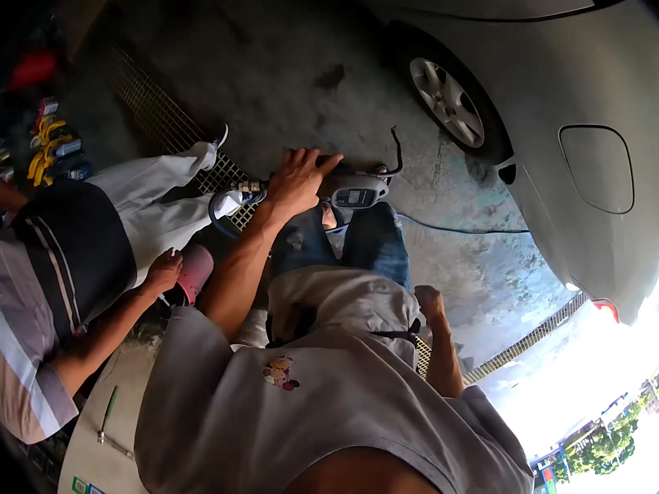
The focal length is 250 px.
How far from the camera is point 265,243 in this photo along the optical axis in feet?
1.319

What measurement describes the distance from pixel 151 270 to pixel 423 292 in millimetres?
706

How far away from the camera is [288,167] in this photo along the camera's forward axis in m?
0.431

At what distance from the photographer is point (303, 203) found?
432mm

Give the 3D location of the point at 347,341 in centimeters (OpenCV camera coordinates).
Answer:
(2.8, 15.2, 38.7)

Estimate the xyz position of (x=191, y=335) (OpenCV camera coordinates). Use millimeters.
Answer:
(-173, 106, 264)

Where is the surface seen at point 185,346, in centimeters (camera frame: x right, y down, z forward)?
(-17.3, 11.5, 24.8)

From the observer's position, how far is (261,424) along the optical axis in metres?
0.183

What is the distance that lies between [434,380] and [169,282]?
2.125ft

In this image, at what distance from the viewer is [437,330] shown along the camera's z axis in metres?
0.534

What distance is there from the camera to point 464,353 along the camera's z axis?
1884mm

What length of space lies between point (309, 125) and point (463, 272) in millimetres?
1227

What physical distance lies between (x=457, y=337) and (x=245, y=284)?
1949 millimetres

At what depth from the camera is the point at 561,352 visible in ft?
5.731

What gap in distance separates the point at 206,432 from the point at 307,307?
31.4 cm

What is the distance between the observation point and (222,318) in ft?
1.106

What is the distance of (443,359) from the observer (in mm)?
459

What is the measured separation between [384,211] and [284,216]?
1.379 feet
